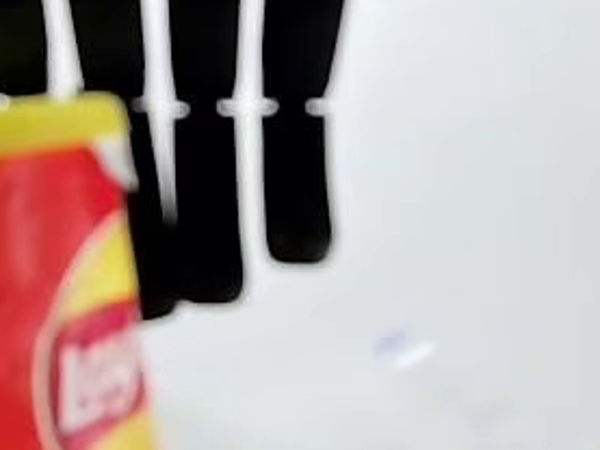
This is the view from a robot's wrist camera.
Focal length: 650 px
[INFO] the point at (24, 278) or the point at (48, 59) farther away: The point at (48, 59)
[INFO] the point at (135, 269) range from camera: 11 centimetres
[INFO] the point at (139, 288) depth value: 12 centimetres
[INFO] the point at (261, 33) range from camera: 11 centimetres
